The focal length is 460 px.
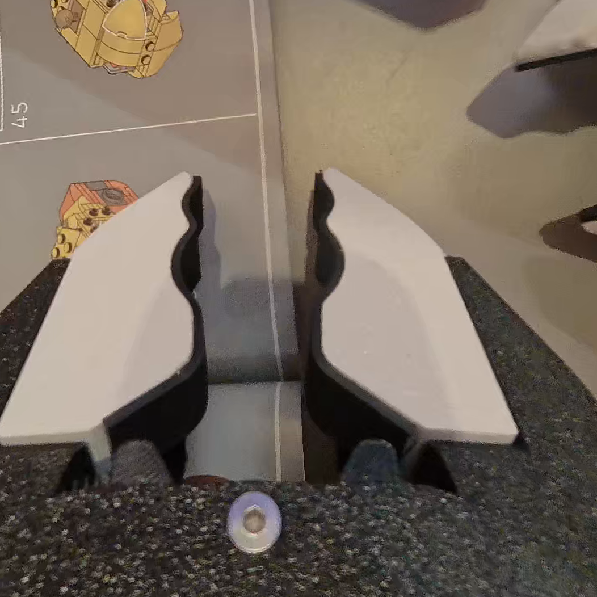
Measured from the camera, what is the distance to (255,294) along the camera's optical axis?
0.153 m

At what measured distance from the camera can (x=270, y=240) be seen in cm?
15.2

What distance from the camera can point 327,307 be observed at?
0.277ft

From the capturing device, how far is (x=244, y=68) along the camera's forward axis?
0.149 meters

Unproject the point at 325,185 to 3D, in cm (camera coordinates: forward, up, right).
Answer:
(11.4, 2.9, 0.6)

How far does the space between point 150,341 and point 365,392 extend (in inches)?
1.38

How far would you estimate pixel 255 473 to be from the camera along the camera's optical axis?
0.154 metres

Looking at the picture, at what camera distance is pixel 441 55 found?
148 mm

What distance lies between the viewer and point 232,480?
0.159 metres

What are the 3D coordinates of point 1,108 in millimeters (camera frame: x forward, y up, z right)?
(156, 73, -115)

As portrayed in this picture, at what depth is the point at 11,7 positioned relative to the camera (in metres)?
0.150

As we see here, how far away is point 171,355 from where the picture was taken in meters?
0.075

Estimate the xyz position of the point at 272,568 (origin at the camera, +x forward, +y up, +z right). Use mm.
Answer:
(52, -26, -3)

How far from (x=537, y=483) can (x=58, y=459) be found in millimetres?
61
